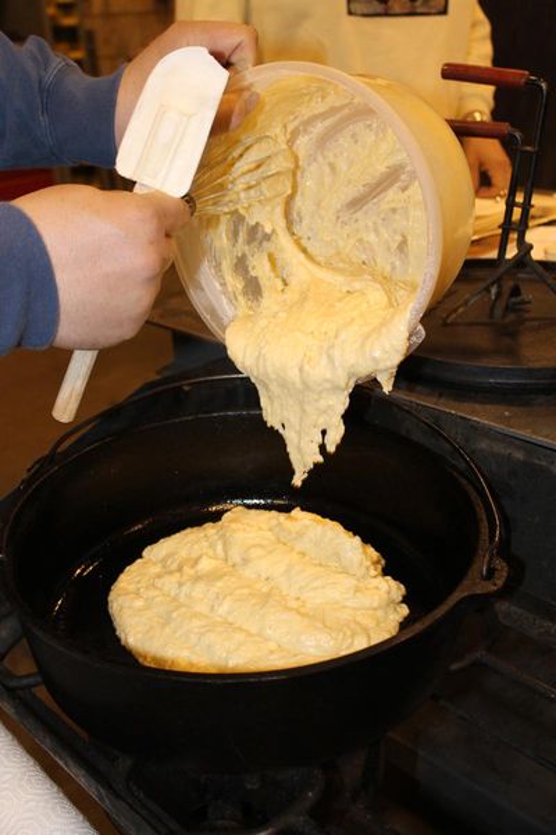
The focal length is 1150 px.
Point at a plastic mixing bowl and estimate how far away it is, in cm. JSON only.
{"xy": [423, 164], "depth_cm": 91.0}
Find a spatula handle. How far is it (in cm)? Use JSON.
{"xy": [78, 372], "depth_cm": 93.0}
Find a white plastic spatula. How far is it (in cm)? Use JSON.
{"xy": [159, 157], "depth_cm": 85.6}
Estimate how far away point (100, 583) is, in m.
1.094
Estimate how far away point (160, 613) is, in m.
1.011
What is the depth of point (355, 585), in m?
1.018
